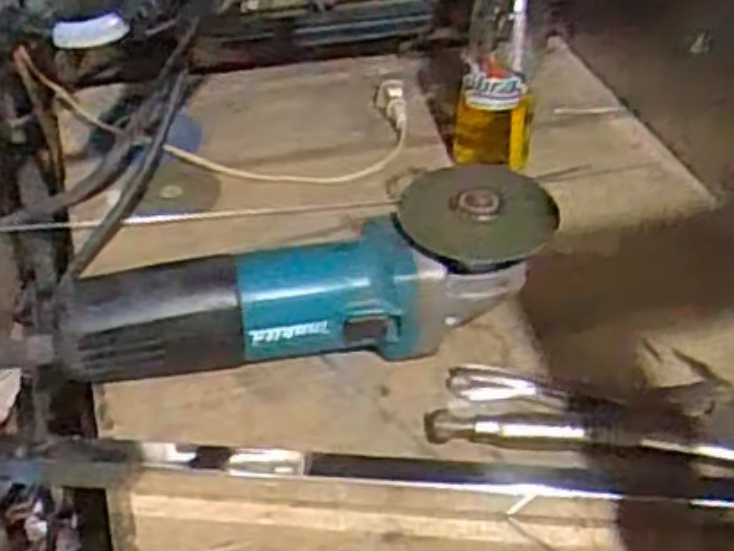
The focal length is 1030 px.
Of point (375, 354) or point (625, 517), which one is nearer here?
point (625, 517)

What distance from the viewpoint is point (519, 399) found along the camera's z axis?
23.35 inches

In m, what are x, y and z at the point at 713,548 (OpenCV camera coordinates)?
(0.173, 0.137, 0.520)

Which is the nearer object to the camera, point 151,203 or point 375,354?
point 375,354

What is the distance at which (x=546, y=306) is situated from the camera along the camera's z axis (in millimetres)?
686

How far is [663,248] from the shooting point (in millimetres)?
735

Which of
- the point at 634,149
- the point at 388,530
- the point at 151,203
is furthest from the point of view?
the point at 634,149

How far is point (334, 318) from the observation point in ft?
1.925

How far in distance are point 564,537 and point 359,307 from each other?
166 mm

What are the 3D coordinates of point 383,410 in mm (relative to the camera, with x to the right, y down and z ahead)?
(9, 78, 596)

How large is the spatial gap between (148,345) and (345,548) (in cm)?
15.9

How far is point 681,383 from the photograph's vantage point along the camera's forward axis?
2.027 feet

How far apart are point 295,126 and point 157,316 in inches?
12.42

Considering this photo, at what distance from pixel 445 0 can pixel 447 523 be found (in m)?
0.503

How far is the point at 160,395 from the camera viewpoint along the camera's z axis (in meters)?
0.588

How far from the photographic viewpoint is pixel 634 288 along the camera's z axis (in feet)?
2.297

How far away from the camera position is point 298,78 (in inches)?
35.67

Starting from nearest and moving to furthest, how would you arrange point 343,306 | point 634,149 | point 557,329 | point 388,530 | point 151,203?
1. point 388,530
2. point 343,306
3. point 557,329
4. point 151,203
5. point 634,149

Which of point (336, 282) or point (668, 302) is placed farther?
point (668, 302)

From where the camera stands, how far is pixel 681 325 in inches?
26.18

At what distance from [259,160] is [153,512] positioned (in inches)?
13.20

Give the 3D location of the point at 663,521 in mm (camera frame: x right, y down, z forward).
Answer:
(150, 125, 527)

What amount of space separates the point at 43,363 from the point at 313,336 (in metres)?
0.153
